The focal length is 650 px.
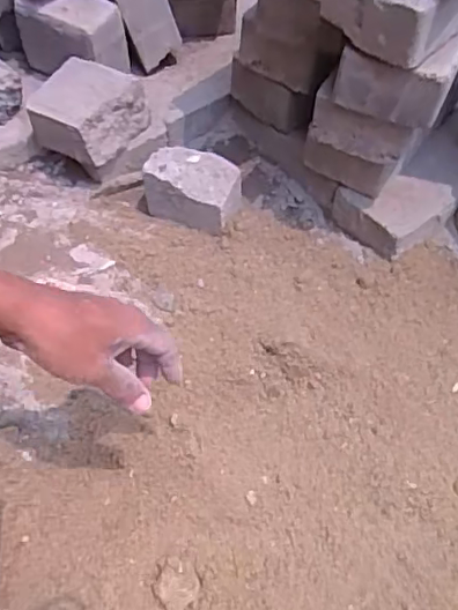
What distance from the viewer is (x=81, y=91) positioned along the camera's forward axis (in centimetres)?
79.3

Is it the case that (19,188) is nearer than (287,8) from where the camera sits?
No

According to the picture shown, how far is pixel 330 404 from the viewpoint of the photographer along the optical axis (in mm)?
676

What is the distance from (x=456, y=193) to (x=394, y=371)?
0.243 m

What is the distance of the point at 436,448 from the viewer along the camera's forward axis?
640 millimetres

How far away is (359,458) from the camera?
25.03 inches

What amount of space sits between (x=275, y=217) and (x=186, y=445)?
1.154ft

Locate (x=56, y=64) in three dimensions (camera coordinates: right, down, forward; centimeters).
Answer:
(-22.8, -31.5, 87.5)

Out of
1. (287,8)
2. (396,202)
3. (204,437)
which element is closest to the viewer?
(204,437)

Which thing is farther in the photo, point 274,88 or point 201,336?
point 274,88

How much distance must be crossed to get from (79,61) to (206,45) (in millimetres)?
200

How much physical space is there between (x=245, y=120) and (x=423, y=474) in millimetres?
514

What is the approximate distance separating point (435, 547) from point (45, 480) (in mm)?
368

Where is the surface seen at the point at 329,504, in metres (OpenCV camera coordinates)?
(0.094, 0.188, 0.608)

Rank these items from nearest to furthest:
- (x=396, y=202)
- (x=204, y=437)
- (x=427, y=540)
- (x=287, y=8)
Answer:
(x=427, y=540)
(x=204, y=437)
(x=287, y=8)
(x=396, y=202)

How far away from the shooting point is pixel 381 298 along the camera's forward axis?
75.7 centimetres

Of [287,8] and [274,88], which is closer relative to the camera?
[287,8]

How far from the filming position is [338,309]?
75.2 cm

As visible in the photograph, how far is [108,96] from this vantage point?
30.89 inches

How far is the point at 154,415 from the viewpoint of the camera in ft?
2.149

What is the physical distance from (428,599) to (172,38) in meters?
0.719

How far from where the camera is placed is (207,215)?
813 millimetres

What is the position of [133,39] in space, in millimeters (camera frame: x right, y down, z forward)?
(-123, -336, 858)
